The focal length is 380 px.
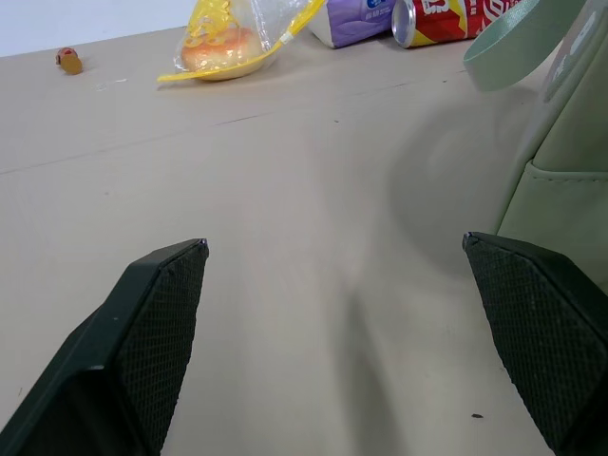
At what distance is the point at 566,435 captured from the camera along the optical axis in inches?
2.46

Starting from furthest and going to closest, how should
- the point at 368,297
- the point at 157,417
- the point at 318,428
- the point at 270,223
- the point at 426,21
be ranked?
the point at 426,21, the point at 270,223, the point at 368,297, the point at 318,428, the point at 157,417

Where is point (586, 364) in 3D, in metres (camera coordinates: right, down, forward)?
(0.045, 0.022, 0.059)

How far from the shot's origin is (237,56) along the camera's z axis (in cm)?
36.3

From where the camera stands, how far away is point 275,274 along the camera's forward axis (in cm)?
17.2

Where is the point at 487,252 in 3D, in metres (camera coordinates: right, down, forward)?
(0.044, 0.006, 0.089)

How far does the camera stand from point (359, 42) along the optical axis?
1.434ft

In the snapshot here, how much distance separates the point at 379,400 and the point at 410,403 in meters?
0.010

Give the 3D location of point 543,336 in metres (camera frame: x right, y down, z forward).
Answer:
(0.045, 0.020, 0.069)

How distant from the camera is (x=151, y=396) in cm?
6.5

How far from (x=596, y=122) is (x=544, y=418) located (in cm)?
8.7

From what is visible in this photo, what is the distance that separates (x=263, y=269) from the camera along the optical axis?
0.574 feet

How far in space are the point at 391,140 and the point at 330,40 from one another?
0.222 meters

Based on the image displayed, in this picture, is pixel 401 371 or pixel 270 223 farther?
pixel 270 223

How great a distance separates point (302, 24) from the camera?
0.343 meters

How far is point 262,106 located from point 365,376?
0.254 m

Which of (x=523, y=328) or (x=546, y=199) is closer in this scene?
(x=523, y=328)

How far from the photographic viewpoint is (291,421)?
0.395ft

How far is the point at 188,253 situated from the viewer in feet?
0.288

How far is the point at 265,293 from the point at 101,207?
5.08 inches

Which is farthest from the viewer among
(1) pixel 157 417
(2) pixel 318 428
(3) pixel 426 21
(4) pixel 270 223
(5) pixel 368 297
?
(3) pixel 426 21

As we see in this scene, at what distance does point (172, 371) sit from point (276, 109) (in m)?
0.272
